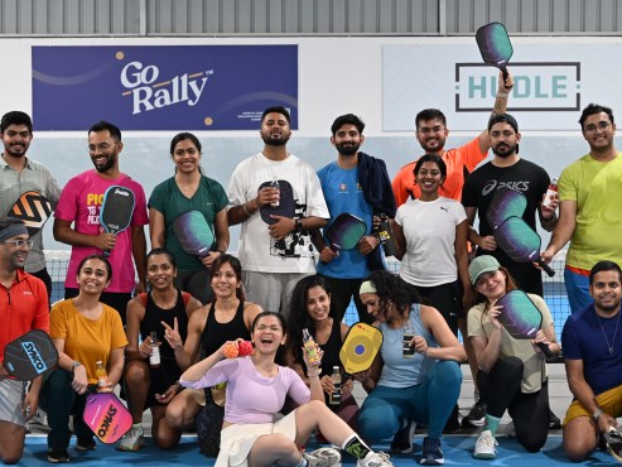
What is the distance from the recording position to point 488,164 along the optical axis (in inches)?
287

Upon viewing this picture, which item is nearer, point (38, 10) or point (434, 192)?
point (434, 192)

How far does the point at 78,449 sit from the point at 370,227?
241cm

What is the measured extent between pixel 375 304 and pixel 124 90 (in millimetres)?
9546

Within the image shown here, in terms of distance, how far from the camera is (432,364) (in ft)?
21.5

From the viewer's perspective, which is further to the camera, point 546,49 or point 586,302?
point 546,49

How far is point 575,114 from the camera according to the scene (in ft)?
50.1

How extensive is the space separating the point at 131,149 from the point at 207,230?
8.64 meters

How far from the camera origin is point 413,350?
649 centimetres

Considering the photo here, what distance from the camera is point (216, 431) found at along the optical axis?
6435 mm

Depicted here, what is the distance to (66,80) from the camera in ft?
50.1

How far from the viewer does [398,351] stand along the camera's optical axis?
6.58 m

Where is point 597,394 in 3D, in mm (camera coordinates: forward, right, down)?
(6558, 1772, 995)

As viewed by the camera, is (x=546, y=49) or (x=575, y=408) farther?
(x=546, y=49)

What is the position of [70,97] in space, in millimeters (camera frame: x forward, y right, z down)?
(15265, -3505, -1972)

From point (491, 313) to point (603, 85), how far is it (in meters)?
9.60

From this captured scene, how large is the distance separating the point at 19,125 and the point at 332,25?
9181 millimetres

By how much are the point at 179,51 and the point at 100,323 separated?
9.28m

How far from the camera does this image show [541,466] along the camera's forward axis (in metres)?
6.27

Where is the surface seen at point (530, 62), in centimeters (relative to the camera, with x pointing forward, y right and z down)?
(1519, 317, -247)

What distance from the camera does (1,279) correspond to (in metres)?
6.30
